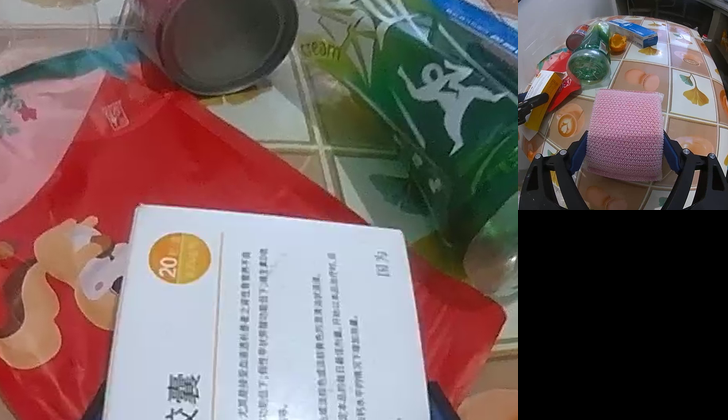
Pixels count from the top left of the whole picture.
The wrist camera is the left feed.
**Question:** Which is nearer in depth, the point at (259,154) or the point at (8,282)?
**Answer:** the point at (8,282)

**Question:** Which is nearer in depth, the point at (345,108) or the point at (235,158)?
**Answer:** the point at (235,158)

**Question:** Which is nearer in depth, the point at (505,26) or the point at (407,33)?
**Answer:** the point at (407,33)

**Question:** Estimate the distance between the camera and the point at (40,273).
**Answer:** 145 millimetres

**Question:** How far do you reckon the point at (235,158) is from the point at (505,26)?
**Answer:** 213 millimetres

